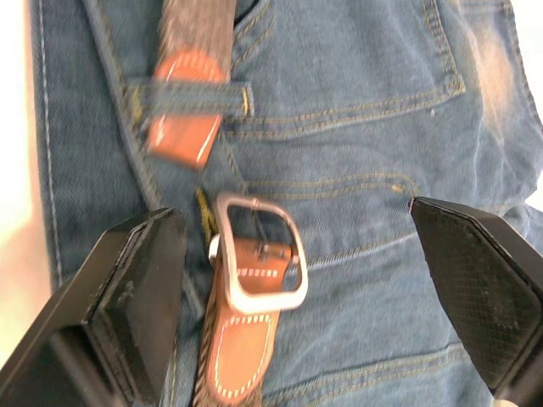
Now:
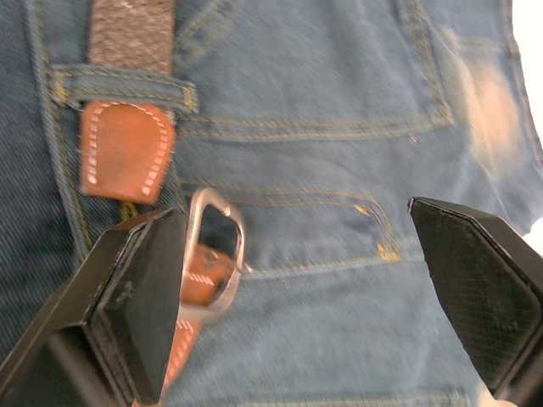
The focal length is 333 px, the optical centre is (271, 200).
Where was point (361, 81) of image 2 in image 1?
[383, 60]
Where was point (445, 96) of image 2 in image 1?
[457, 65]
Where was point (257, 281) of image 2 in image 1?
[322, 270]
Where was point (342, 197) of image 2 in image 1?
[379, 178]
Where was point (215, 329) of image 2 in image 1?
[296, 318]
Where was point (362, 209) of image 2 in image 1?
[398, 187]
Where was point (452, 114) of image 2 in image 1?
[464, 83]
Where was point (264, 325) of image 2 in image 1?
[331, 308]
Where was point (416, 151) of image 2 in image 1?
[435, 124]
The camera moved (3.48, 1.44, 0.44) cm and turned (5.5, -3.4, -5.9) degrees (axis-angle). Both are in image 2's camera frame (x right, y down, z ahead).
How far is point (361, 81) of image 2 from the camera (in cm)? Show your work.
Match in image 1: (383, 60)
Lens distortion: small
Corrected for the turn = (383, 60) rotated by (-5.5, 3.4, 5.9) degrees = (413, 106)
Parallax in x = 413 - 361 = 52 px
Pixels from centre = 413 - 271 = 142 px
Depth = (focal length * move right - pixels from centre * move ahead) / parallax = (333 * 3.48 - 142 * 0.44) / 52 = (1158.84 - 62.48) / 52 = 1096.36 / 52 = 21.1 cm
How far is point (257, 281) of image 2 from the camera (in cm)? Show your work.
Match in image 1: (322, 270)
Lens distortion: small
Corrected for the turn = (322, 270) rotated by (-5.5, 3.4, 5.9) degrees = (335, 311)
Parallax in x = 335 - 257 = 78 px
Pixels from centre = 335 - 271 = 64 px
Depth = (focal length * move right - pixels from centre * move ahead) / parallax = (333 * 3.48 - 64 * 0.44) / 78 = (1158.84 - 28.16) / 78 = 1130.68 / 78 = 14.5 cm
